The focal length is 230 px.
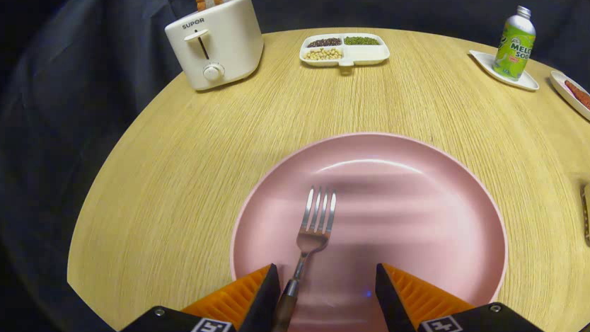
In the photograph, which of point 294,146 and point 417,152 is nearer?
point 417,152

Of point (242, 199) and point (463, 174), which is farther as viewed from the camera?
point (242, 199)

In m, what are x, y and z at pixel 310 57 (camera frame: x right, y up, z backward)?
(0.020, 0.219, -0.367)

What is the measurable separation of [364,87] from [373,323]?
0.323 metres

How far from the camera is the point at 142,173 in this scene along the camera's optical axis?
28.8 cm

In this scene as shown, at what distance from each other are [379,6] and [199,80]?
551 mm

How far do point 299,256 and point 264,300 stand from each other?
66 mm

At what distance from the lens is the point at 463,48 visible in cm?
37.8

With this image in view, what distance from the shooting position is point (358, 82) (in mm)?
318

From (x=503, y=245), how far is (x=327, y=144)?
0.181 meters

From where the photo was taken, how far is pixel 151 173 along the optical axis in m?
0.284

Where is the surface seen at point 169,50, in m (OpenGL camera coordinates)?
(-0.487, 0.491, -0.668)

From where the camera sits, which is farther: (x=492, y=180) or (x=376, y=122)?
(x=376, y=122)

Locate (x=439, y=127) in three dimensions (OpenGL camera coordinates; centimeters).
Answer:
(17.0, 5.6, -23.5)

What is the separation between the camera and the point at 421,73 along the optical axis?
314mm

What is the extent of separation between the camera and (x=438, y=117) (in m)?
0.245

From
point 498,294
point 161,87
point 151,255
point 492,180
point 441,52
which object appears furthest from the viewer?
point 161,87

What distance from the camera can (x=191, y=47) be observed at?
0.290 meters

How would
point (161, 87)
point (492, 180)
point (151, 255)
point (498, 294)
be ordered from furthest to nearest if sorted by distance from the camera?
point (161, 87)
point (151, 255)
point (492, 180)
point (498, 294)

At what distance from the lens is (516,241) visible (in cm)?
12.8

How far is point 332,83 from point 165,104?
0.332 metres

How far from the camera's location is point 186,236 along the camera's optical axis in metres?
0.210

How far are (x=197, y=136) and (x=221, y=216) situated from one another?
152 millimetres
